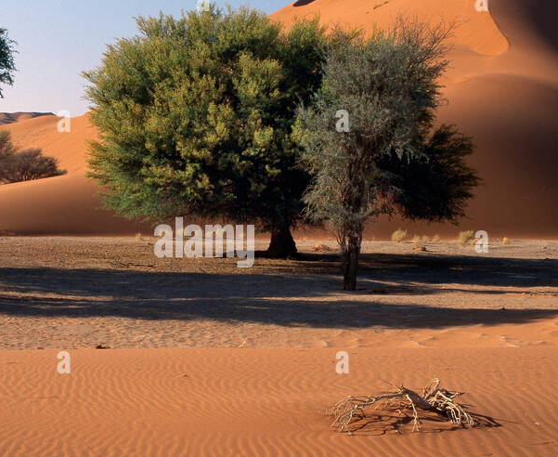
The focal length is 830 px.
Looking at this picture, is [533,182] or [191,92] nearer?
[191,92]

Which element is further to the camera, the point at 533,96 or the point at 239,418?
the point at 533,96

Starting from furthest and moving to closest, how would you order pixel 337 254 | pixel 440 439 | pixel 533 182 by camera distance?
pixel 533 182, pixel 337 254, pixel 440 439

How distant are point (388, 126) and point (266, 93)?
724cm

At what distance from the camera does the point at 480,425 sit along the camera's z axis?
326 inches

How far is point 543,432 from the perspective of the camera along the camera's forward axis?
8.20 meters

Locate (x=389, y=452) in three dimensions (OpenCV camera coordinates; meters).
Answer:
(1.00, 2.05, 7.53)

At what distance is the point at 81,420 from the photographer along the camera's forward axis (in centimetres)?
861

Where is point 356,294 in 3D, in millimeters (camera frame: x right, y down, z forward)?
(2109, 1852, 23042)

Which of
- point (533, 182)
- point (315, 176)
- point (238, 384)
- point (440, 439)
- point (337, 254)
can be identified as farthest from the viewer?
point (533, 182)

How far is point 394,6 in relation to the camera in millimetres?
79790

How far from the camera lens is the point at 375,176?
23271mm

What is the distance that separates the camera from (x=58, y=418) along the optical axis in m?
8.68

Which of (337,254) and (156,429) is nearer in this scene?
(156,429)

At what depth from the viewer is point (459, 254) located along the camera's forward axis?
120 ft

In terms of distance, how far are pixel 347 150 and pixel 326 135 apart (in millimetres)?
729

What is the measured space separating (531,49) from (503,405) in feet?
188

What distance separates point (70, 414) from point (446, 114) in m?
45.4

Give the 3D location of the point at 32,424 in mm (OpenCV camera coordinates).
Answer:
(-2566, 2047, 8319)

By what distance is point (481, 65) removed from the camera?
199ft

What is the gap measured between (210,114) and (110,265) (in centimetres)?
664

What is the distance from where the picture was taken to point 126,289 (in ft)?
76.3

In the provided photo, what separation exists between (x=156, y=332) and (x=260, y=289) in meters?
7.98
